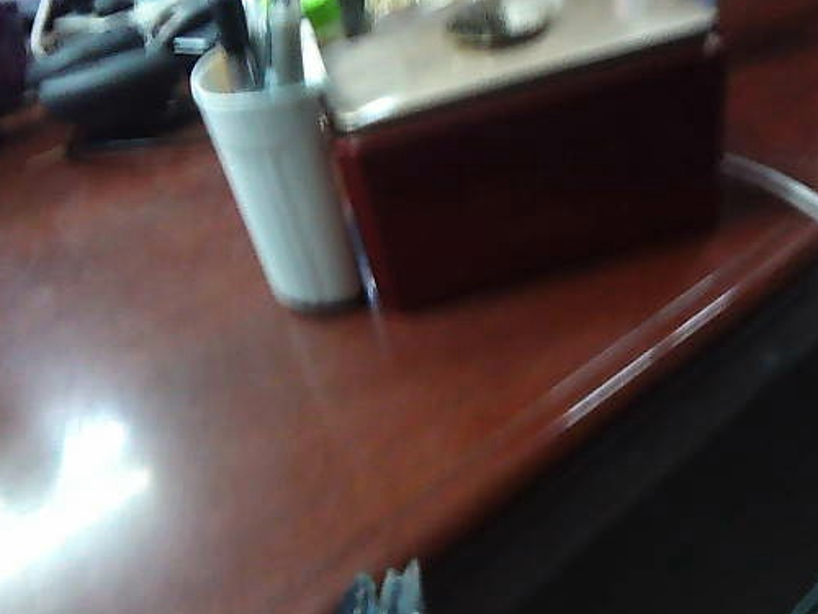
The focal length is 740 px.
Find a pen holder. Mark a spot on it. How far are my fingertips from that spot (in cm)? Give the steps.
Where the fingertips would meet: pixel (371, 595), depth ≈ 9.6 cm
Pen holder: pixel (265, 135), depth ≈ 27.7 cm
Forward = object depth − fingertip depth = 27.7 − 9.6 = 18.1 cm
Right of the fingertips ≈ -5.6 cm
Down from the fingertips ≈ -10.0 cm
Total distance = √(forward² + right² + down²) = √(18.1² + (-5.6)² + (-10.0)²) = 21.4 cm
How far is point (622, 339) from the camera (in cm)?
27.9
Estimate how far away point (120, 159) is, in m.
0.519
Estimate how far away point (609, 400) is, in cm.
25.9
